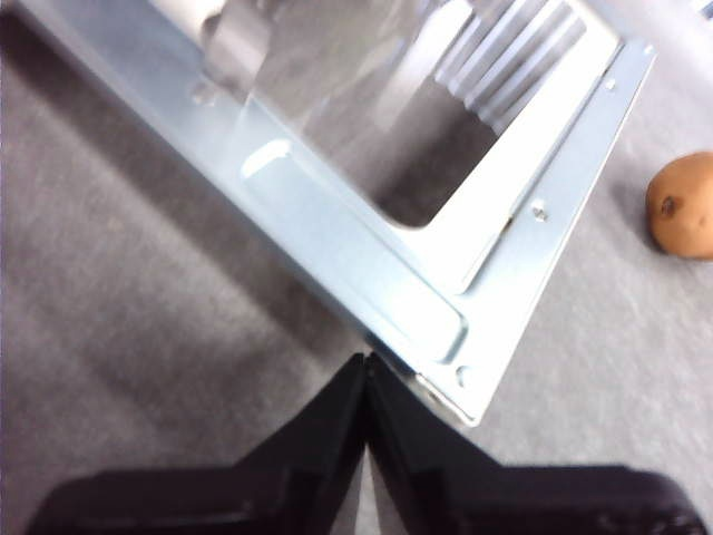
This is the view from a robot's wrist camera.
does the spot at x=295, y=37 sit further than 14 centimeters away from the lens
yes
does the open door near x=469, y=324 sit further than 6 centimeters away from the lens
yes
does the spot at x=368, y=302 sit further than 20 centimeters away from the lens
no
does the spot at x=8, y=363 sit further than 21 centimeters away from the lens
no
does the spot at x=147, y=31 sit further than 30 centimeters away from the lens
no
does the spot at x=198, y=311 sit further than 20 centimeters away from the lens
no
